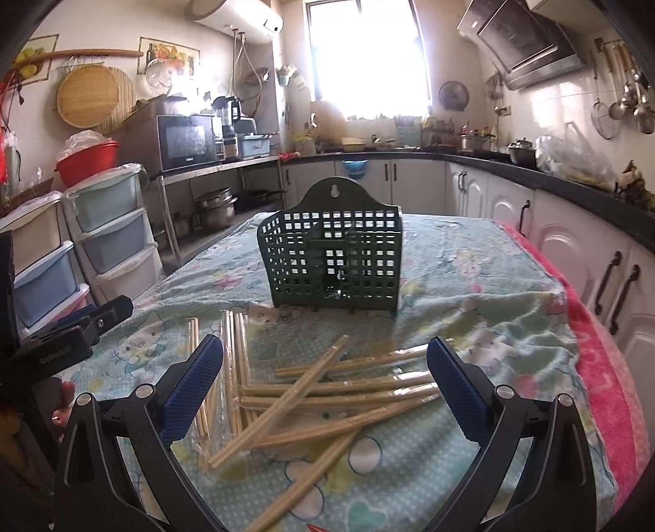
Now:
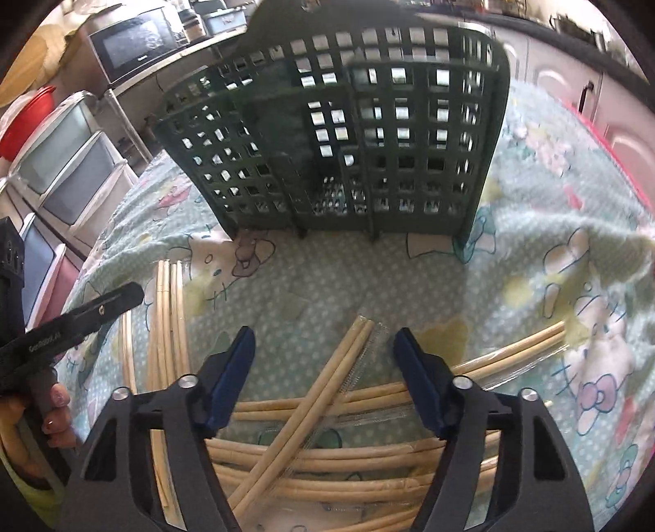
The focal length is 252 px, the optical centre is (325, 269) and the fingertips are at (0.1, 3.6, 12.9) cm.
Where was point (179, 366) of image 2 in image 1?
[241, 357]
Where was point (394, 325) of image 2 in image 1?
[360, 341]
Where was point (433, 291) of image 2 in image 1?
[379, 330]
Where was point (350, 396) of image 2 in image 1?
[336, 363]
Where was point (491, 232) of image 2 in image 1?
[410, 306]
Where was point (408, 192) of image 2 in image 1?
[367, 289]
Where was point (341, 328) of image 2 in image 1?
[334, 341]
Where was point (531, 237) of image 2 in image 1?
[434, 306]
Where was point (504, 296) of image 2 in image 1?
[416, 332]
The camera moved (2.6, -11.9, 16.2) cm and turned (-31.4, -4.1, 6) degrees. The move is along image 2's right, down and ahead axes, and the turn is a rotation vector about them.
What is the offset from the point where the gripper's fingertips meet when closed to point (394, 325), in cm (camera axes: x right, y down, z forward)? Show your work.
Same point in image 1: (360, 341)
Lens distortion: small
With the camera's turn undone = (360, 341) rotated by (31.4, 4.1, -6) degrees = (379, 194)
Parallax in y = 194 - 325 = -131 px
Pixels from centre = 194 - 269 = -75 px
Depth = (focal length * move down - pixels from centre * move ahead) / parallax = (252 * (-11.9) - (-75) * 16.2) / (-131) = (-2998.8 - (-1215)) / (-131) = -1783.8 / (-131) = 13.6 cm
Right of the camera ~ 3.9 cm
Down from the camera ~ 3.2 cm
From the fingertips = (right, down, depth) - fingertips = (3.9, 3.2, 13.6) - (0.1, 3.6, 12.9) = (3.8, -0.4, 0.7) cm
Would closing now pinch that exact spot? maybe
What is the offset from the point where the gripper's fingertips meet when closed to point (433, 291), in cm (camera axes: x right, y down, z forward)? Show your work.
Same point in image 1: (379, 330)
Lens distortion: small
With the camera's turn undone = (379, 330) rotated by (31.4, 4.1, -6) degrees = (399, 181)
Parallax in y = 181 - 291 = -110 px
Pixels from centre = 181 - 269 = -88 px
Depth = (focal length * move down - pixels from centre * move ahead) / parallax = (252 * (-11.9) - (-88) * 16.2) / (-110) = (-2998.8 - (-1425.6)) / (-110) = -1573.2 / (-110) = 14.3 cm
Right of the camera ~ 6.6 cm
Down from the camera ~ 1.4 cm
From the fingertips = (right, down, depth) - fingertips = (6.6, 1.4, 14.3) - (0.1, 3.6, 12.9) = (6.5, -2.2, 1.4) cm
Would closing now pinch that exact spot? no
